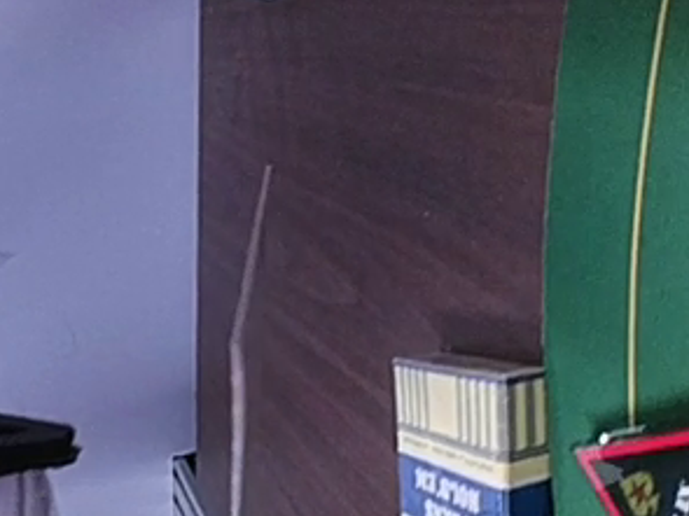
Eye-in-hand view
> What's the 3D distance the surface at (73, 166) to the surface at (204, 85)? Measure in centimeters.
12.2
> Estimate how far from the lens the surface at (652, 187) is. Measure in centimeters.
19.1
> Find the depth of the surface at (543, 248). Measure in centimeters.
23.7
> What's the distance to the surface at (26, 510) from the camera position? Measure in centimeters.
19.1
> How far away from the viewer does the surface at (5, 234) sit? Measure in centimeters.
56.6
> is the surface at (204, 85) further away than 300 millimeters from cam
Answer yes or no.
yes
